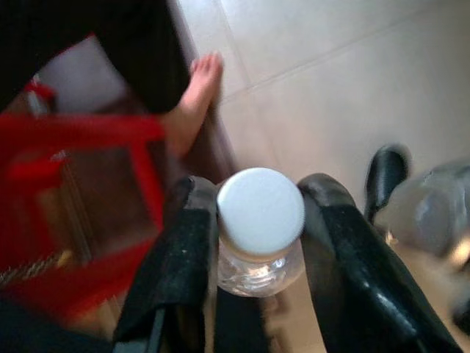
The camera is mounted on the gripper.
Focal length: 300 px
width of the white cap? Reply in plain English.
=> The real width of the white cap is roughly 2.5 centimetres.
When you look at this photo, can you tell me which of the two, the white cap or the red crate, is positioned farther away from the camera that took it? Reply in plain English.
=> Between the white cap and the red crate, the one lying at greater depth is the red crate.
